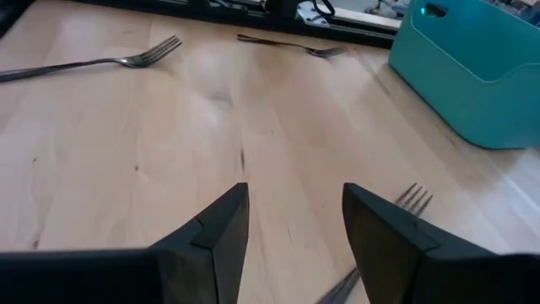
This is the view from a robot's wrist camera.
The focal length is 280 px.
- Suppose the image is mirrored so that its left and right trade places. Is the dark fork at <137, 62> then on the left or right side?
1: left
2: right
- 2
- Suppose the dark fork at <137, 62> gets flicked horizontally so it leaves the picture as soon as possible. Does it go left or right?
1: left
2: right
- 1
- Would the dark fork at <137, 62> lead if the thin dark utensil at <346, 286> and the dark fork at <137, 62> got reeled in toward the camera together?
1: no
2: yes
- 1
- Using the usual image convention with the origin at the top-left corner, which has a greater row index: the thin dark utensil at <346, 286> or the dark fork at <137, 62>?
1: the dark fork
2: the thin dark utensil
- 2
